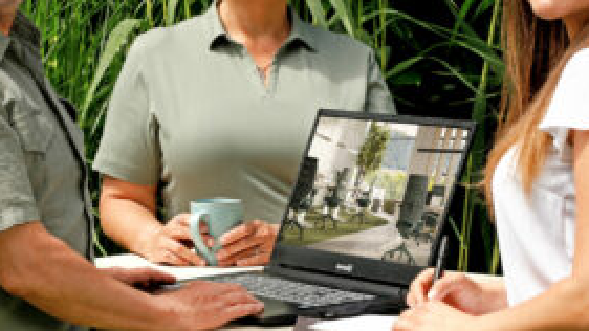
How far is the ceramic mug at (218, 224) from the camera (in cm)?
267.2
